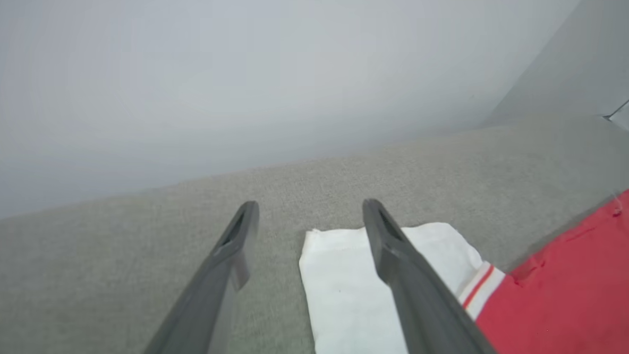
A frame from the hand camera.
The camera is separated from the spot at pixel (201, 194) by 28 centimeters.
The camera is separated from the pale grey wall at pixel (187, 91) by 32 centimeters.
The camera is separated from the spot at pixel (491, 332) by 22 centimeters.
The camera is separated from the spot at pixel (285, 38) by 31 centimeters.
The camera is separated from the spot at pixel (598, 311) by 25 centimeters.
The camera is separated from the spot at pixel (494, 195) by 34 centimeters.
